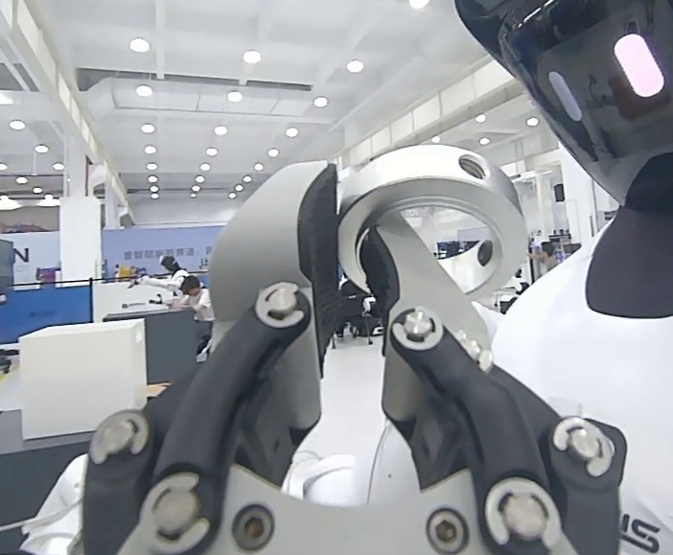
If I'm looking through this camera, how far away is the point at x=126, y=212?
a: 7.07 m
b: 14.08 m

a

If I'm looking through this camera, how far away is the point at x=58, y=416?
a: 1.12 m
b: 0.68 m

a

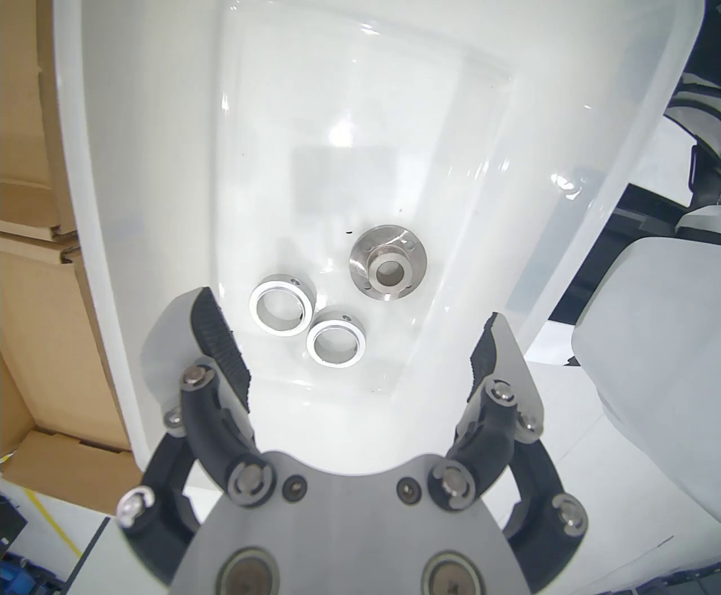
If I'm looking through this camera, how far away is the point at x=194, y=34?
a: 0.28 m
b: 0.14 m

b

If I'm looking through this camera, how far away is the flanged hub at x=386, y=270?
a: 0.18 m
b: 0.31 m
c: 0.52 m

a

